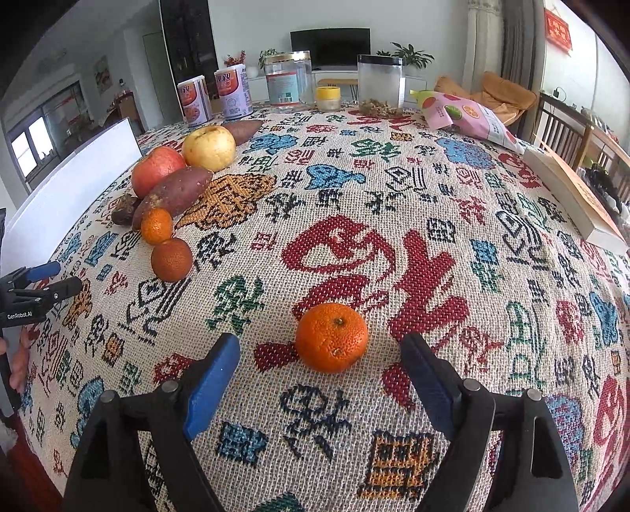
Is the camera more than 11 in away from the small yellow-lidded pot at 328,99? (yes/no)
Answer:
yes
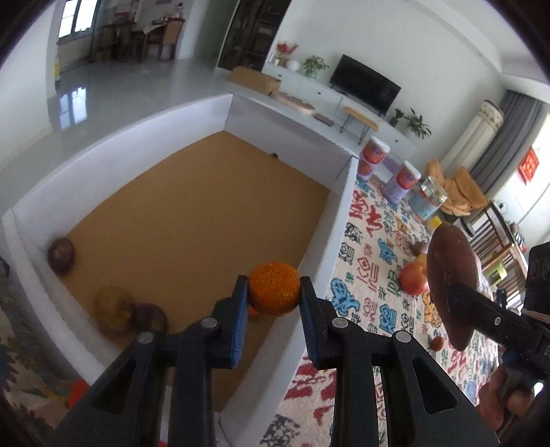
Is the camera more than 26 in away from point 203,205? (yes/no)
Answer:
no
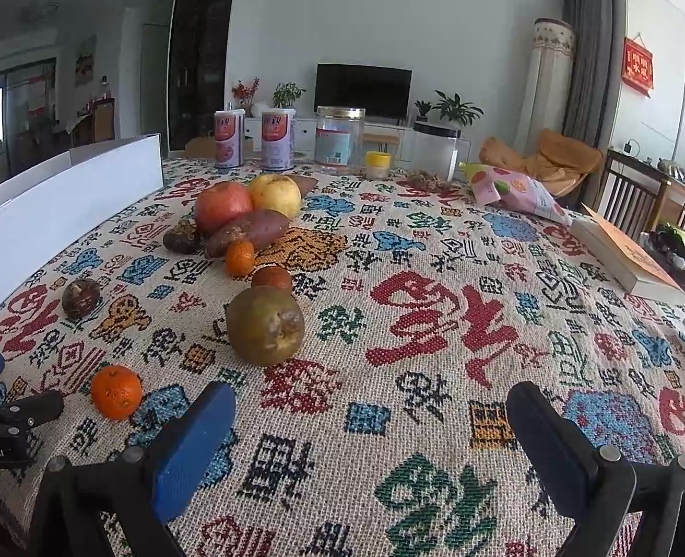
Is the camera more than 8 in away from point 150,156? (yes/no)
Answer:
yes
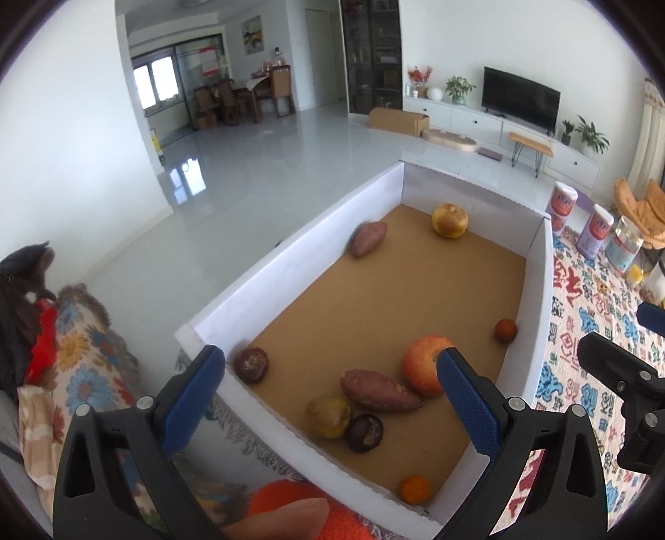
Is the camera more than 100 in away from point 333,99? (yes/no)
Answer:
yes
